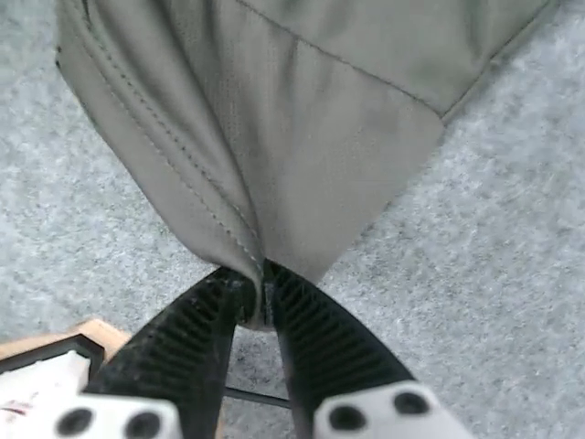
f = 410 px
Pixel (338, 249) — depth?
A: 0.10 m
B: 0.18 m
B
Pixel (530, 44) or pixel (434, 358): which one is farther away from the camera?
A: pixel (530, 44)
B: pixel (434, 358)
B
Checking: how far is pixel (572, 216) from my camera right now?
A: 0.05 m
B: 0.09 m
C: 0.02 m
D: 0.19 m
D
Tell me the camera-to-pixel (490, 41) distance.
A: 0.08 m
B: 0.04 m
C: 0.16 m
C
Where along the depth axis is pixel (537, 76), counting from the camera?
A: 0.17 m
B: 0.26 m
A
